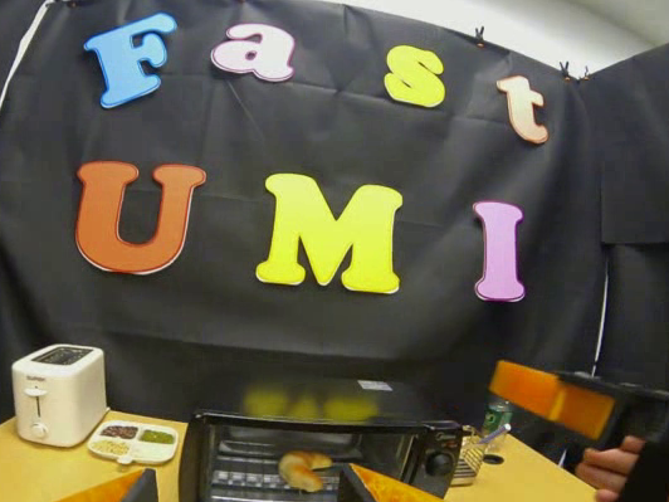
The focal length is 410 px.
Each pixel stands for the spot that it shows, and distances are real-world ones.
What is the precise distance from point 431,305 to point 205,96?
78.4 centimetres

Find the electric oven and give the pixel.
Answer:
(320, 452)

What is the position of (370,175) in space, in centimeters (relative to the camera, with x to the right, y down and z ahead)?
(9.0, -20.5, 94.7)

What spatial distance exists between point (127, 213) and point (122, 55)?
51.3cm

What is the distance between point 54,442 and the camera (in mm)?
442

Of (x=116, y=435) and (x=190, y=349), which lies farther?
(x=190, y=349)

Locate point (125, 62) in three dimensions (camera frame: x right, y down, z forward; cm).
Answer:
(-50.7, -58.9, 84.5)

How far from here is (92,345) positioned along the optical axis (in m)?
0.76

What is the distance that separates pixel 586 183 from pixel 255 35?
104.1cm

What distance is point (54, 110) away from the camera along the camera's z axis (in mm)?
782

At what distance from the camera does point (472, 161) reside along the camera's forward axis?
3.307 feet

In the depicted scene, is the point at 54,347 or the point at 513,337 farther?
the point at 513,337

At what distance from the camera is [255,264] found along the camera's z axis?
0.85m

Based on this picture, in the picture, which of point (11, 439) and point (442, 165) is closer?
point (11, 439)

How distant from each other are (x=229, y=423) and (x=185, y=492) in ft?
0.39

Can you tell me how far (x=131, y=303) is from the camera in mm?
788

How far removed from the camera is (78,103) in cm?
81.2

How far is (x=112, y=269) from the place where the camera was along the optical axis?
788mm
